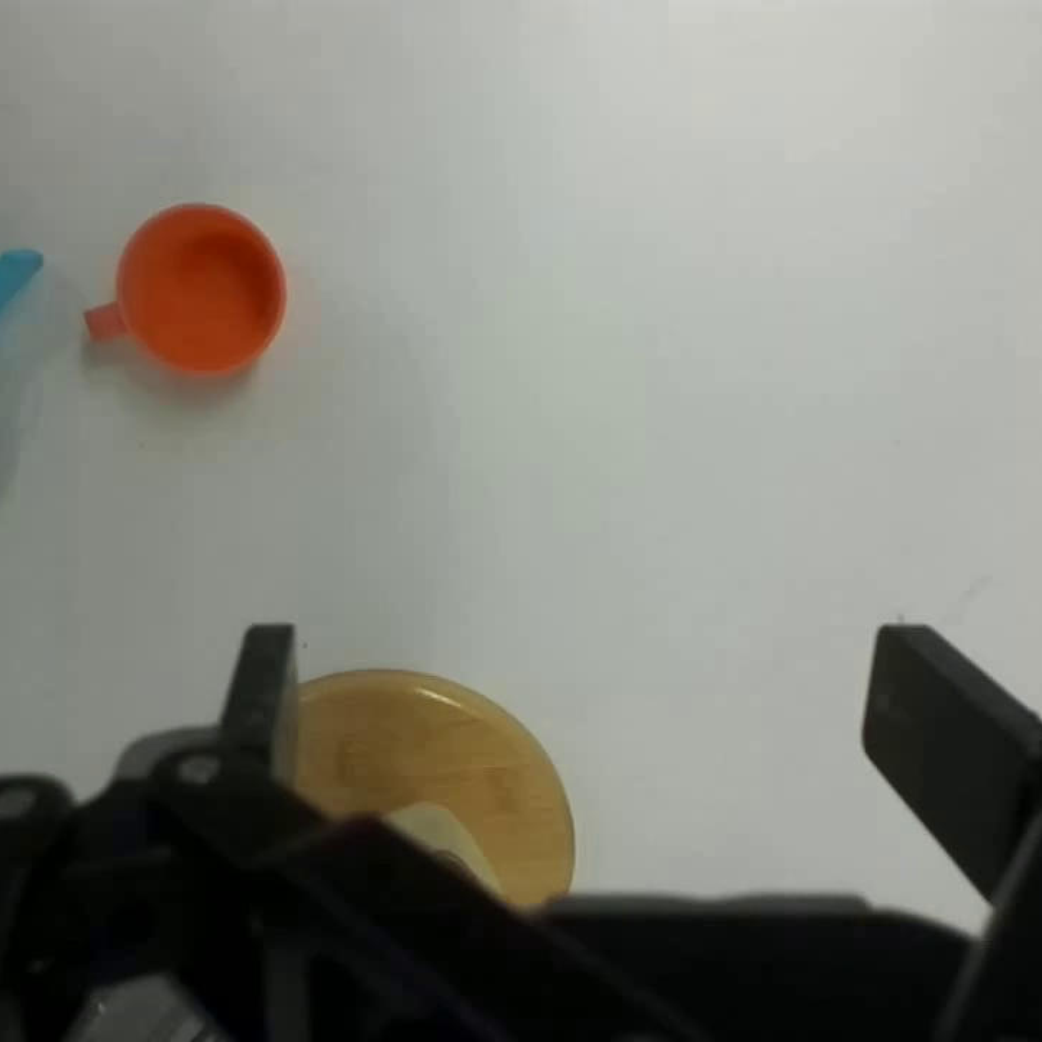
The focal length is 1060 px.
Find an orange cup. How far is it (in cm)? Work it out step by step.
Location: (197, 308)
Opposite edges: (120, 260), (281, 318)
Apparent size = sqrt((281 - 120)^2 + (318 - 260)^2) = 171 px
Actual size ≈ 5.9 cm
Depth = focal length * actual size / apparent size = 1060 * 5.9 / 171 = 36.6 cm
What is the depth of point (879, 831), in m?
0.447
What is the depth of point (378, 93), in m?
0.378
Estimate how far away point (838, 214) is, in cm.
38.0
